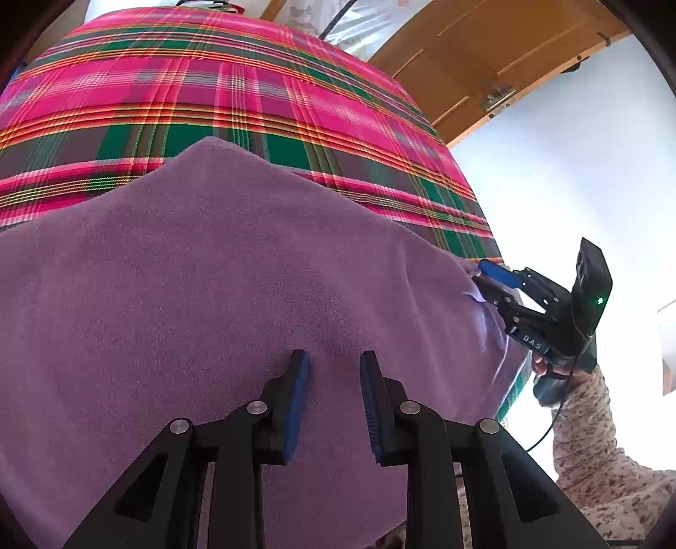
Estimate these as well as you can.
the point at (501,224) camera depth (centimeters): 100.2
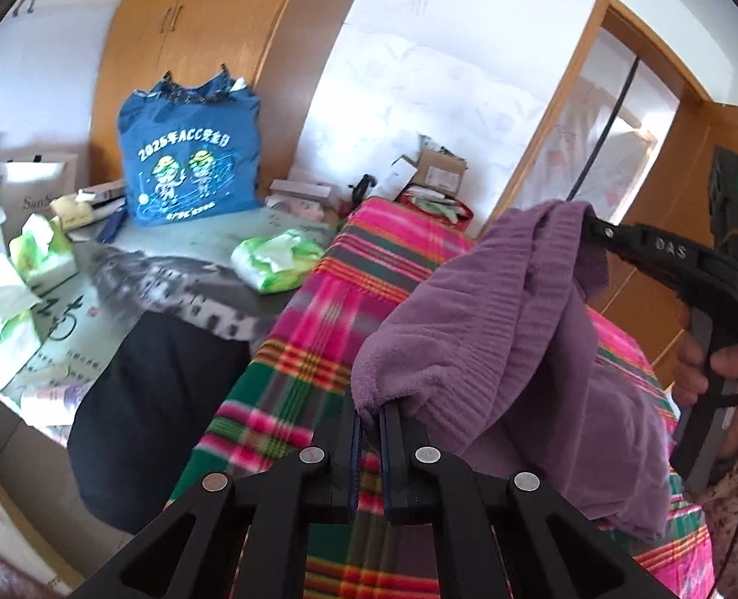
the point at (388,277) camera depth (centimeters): 35.5
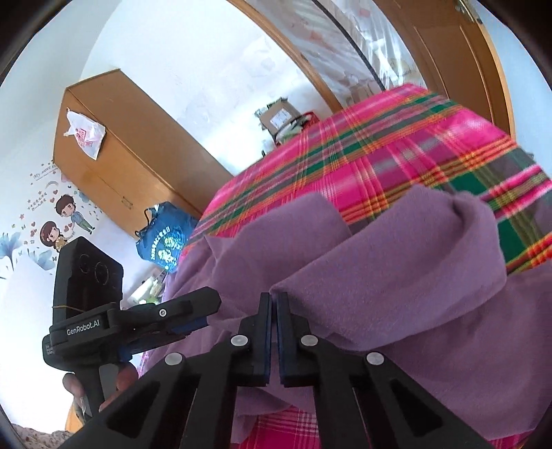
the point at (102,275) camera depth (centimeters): 15.3
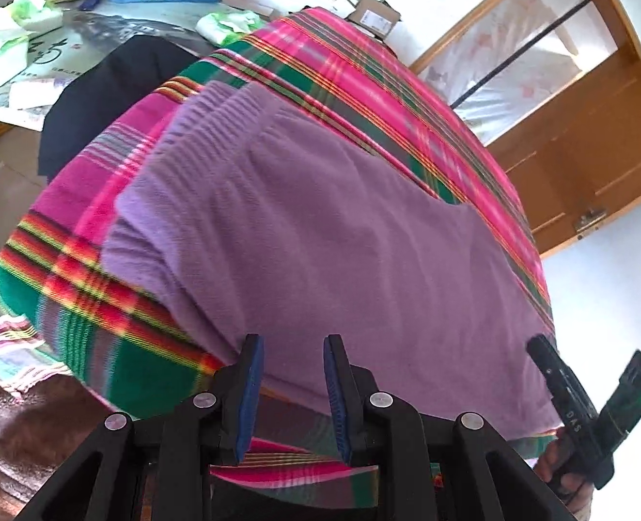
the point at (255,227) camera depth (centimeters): 12.3
